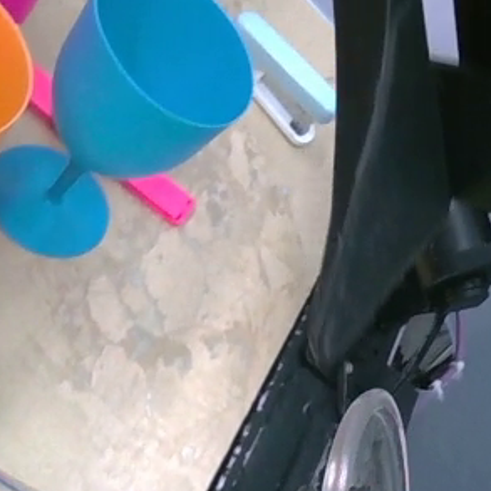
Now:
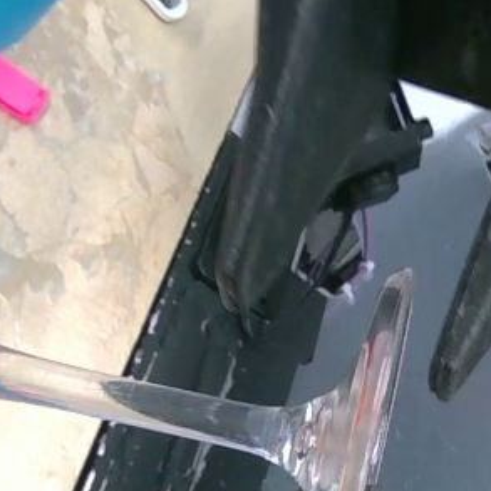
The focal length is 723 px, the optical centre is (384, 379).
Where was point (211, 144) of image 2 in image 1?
[322, 249]
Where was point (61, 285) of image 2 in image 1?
[188, 362]
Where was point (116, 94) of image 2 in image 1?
[249, 204]
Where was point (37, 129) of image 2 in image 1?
[183, 230]
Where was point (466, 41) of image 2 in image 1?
moved
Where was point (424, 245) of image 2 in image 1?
out of view
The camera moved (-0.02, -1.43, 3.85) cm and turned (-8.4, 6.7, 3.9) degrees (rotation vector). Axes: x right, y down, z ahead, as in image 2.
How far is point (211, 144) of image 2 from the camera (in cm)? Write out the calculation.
Match in image 1: (322, 249)
Lens distortion: small
Without the rotation = (322, 249) rotated by (8.4, -6.7, -3.9) degrees = (218, 140)
Disparity in x = 218 - 211 = 7 px, too small to triangulate
Estimated depth ≈ 52.6 cm
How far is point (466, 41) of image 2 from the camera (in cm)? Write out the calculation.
Match in image 1: it moved, so can't triangulate
Estimated depth ≈ 16.1 cm
